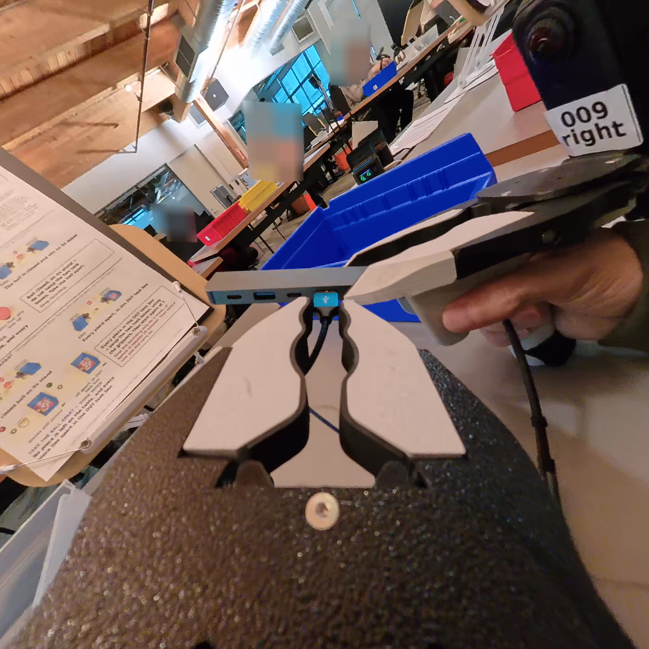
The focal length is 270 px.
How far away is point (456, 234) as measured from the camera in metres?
0.137

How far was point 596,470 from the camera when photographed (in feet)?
0.474

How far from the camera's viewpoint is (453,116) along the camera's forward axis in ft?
2.380

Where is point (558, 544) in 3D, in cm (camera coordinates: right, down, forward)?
(4.1, 3.9, 4.8)

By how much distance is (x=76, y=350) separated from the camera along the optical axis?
0.376 meters

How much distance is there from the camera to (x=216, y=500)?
0.050 m

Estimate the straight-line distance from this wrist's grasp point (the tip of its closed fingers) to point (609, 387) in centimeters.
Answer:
18.0

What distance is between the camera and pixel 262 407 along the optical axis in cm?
7.3

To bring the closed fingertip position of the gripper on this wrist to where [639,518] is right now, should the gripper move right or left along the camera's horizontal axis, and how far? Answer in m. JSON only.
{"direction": "right", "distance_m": 0.146}

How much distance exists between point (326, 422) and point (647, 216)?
0.857 feet

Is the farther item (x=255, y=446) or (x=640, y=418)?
(x=640, y=418)

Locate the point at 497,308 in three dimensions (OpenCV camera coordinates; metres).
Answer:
(0.083, -0.008, 0.131)

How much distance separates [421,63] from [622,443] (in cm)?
395.3

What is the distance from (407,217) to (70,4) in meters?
5.079

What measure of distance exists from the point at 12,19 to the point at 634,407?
523.7 cm

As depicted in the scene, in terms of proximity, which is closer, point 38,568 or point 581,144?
point 581,144

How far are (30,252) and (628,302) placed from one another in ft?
2.102

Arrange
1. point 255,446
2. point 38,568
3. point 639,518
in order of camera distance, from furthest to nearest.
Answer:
point 38,568, point 639,518, point 255,446

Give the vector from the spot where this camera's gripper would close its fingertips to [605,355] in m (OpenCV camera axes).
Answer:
(0.182, 0.031, 0.033)

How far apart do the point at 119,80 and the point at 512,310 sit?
6.354m

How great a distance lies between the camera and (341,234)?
1.727ft

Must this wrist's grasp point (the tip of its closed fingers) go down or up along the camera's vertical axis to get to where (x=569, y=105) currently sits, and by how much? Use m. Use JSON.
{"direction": "up", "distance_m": 0.100}

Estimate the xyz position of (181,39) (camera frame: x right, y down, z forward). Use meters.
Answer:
(-2.096, -4.179, 3.996)

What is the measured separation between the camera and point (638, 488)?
132mm

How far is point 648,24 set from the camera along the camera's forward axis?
0.346 feet

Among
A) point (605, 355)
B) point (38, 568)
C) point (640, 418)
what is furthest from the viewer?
point (38, 568)

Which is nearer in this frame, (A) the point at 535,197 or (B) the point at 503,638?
(B) the point at 503,638
